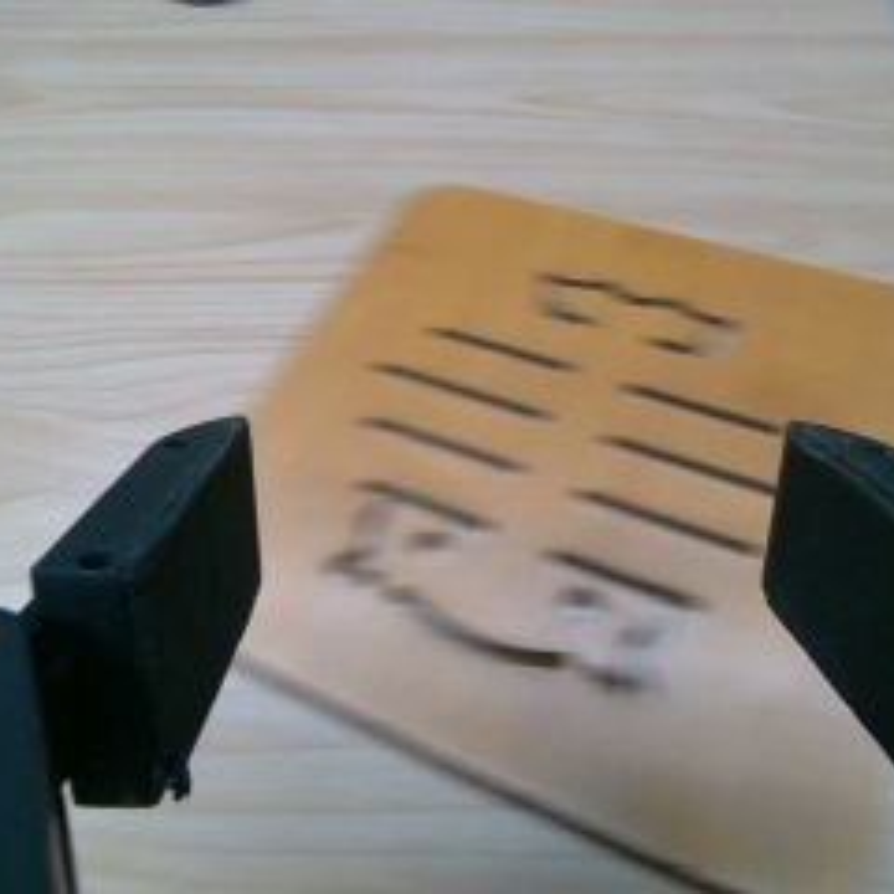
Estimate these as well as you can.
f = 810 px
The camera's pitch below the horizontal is 54°.
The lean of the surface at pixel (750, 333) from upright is 90°.
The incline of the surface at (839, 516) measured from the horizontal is 81°.
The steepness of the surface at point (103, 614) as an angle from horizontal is 53°.
